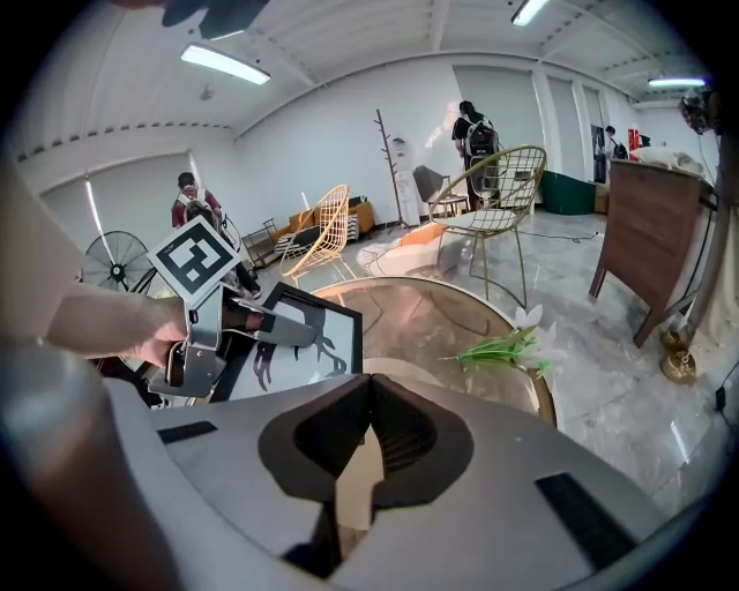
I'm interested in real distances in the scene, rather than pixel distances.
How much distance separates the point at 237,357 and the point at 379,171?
10.039 feet

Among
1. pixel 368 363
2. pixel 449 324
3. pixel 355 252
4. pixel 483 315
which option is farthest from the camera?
pixel 355 252

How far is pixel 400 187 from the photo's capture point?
2.375 m

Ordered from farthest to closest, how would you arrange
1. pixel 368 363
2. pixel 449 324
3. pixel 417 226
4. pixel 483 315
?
pixel 417 226
pixel 368 363
pixel 449 324
pixel 483 315

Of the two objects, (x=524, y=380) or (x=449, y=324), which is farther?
(x=449, y=324)

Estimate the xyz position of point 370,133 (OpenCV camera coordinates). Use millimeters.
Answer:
(-39, -2393, 2208)

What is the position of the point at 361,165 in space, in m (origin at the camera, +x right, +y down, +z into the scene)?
(-0.172, -1.964, 2.505)

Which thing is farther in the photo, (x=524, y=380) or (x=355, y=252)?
(x=355, y=252)

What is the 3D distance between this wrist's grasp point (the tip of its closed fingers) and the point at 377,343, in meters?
0.457

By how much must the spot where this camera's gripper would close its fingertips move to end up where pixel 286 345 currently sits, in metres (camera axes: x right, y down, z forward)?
(-0.091, 0.015, 0.075)

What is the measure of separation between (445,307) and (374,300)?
0.653 feet

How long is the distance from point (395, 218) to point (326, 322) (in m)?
2.961

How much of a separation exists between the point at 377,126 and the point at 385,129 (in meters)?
0.148

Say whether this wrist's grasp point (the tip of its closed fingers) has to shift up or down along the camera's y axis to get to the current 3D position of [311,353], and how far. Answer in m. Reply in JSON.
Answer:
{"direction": "down", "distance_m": 0.028}

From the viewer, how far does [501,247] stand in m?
1.341

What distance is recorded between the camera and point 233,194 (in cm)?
253.9

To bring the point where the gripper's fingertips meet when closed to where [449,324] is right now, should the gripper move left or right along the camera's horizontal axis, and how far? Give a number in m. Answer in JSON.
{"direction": "right", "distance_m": 0.172}

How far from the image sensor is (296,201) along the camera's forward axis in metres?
2.967

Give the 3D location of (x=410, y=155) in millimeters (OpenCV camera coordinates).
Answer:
(582, -2010, 2274)

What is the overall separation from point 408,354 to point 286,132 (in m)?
3.811

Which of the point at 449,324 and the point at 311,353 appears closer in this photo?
the point at 311,353

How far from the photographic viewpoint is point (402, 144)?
2.119 meters

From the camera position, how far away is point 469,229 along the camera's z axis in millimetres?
577

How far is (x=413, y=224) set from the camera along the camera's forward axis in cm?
260.5

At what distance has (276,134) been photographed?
2317mm

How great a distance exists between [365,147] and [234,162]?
2592mm

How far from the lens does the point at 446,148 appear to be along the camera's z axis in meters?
2.114
